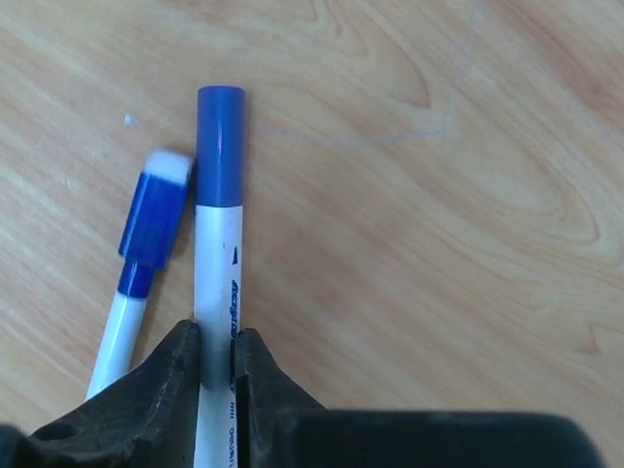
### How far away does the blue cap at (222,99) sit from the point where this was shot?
12.4 centimetres

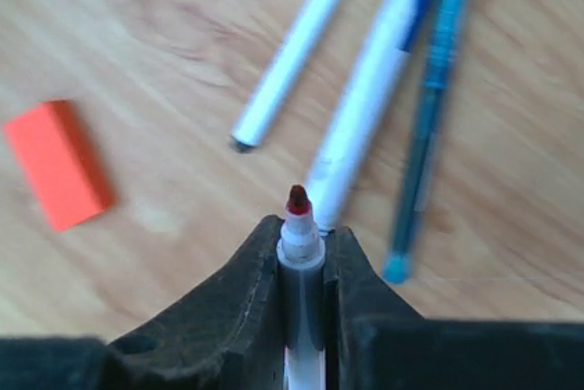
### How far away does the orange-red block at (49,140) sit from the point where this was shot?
24.3 centimetres

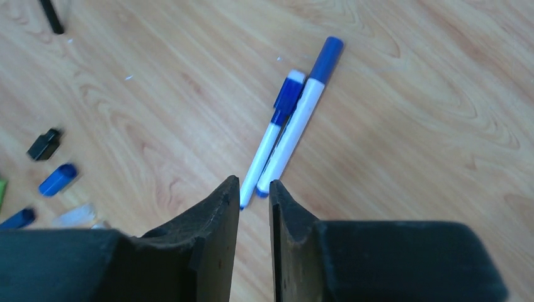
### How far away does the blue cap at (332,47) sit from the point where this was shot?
17.7 centimetres

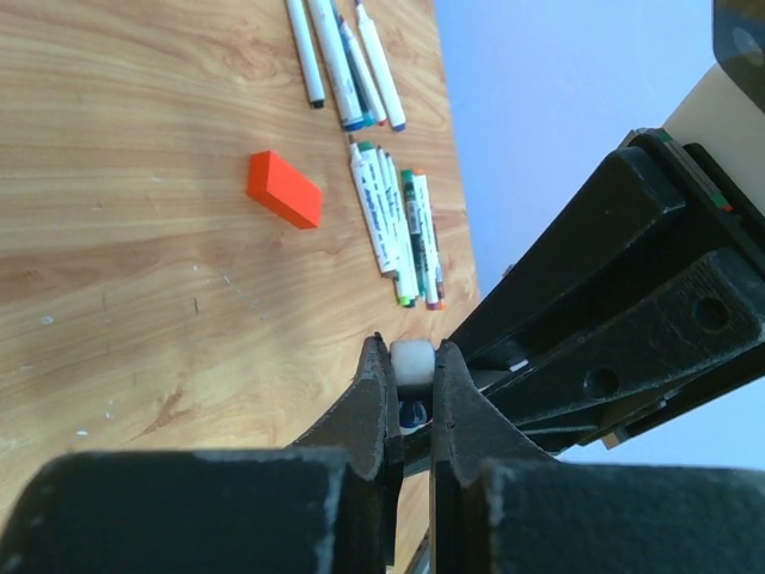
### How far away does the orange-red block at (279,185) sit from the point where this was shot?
27.6 centimetres

